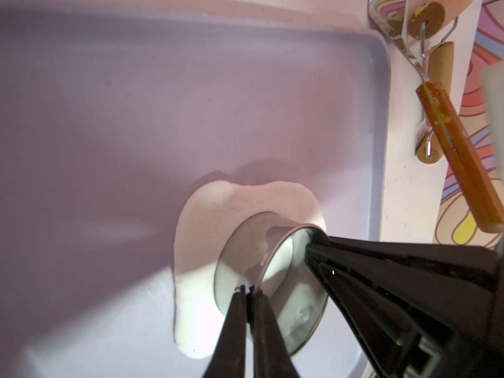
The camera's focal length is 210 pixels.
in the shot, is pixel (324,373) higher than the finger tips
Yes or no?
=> No.
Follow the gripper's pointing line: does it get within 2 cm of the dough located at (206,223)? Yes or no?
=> No.
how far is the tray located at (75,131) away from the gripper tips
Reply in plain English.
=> The tray located at (75,131) sits 9.4 cm from the gripper's fingertips.
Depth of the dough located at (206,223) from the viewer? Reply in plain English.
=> The dough located at (206,223) appears at a camera distance of 11.3 cm.
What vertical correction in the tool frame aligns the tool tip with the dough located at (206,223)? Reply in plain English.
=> The up/down offset of the dough located at (206,223) from the tool axis, in the end effector's frame, is 2.1 cm up.
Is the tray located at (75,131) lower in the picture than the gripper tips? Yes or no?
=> No.
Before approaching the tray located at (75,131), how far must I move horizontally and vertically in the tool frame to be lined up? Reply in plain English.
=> Aligning the claw with the tray located at (75,131) in the end effector's frame takes 6.0 cm left and 7.0 cm up.
